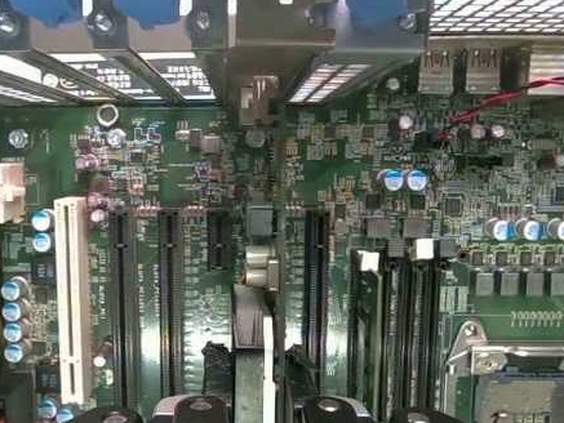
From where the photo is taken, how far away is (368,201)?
0.217 m

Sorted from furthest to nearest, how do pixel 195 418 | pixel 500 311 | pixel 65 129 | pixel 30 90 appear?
1. pixel 500 311
2. pixel 65 129
3. pixel 30 90
4. pixel 195 418

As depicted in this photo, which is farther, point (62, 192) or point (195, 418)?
point (62, 192)

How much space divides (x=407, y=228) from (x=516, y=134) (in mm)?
60

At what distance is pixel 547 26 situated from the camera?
169 millimetres

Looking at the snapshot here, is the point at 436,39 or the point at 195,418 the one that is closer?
the point at 195,418

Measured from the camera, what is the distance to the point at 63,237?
0.648ft

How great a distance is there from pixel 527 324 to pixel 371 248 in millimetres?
76

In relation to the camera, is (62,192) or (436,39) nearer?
(436,39)

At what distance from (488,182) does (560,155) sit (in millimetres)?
29

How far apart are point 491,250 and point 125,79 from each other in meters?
0.165

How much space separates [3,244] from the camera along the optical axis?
0.208 m

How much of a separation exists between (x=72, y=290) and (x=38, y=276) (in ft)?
0.066

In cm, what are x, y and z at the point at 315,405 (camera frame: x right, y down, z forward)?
(0.7, 4.2, 11.0)

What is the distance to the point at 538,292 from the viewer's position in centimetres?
22.3

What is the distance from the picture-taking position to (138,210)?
0.211 m

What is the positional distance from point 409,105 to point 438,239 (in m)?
0.056

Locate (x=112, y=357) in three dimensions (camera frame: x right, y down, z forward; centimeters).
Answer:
(-7.4, 6.4, 21.5)

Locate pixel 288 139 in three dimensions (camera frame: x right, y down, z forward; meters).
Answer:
(0.002, -0.030, 0.213)

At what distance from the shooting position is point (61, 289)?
200 millimetres

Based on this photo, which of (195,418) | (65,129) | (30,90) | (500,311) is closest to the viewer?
(195,418)

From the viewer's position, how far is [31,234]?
0.681 feet

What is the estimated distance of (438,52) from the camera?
0.195 m
